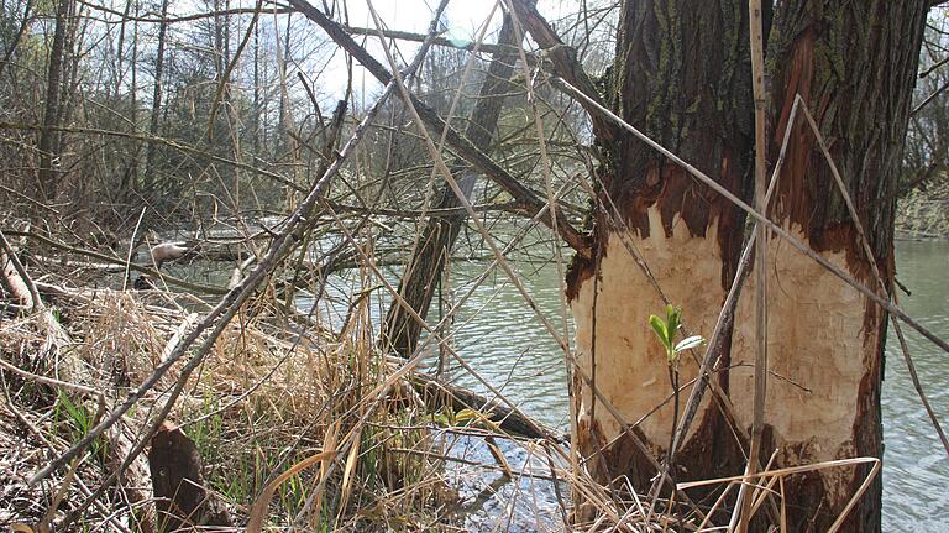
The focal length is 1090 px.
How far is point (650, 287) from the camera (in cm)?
261.8
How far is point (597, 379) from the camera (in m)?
2.735
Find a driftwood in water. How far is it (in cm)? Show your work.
Position in the image: (480, 405)
Edges: (409, 379), (564, 439)
Span in the image = √((564 - 409)² + (439 - 379)²) = 166 px
Actual span ≈ 55.0 cm
Distance from the camera = focal length × actual span / span in the image = 1090 × 55.0 / 166 = 361.1 cm
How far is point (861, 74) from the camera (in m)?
2.441
